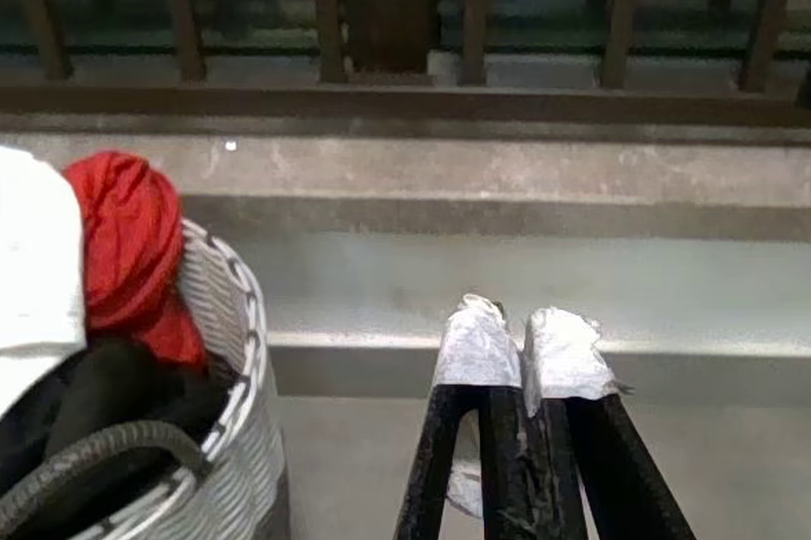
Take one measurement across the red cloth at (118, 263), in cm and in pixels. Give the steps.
Physical span ≈ 7.1 cm
Endpoints: (84, 269), (182, 253)
Apparent span = sqrt((182 - 84)^2 + (269 - 253)^2) = 99 px
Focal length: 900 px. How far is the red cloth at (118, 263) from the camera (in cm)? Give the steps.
Depth = focal length * physical span / apparent span = 900 * 7.1 / 99 = 64.5 cm
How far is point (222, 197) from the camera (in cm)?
79.6
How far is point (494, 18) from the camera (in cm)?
80.3
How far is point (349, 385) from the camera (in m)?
0.973
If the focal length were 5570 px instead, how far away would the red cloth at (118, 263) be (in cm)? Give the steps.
Depth = focal length * physical span / apparent span = 5570 * 7.1 / 99 = 399.5 cm
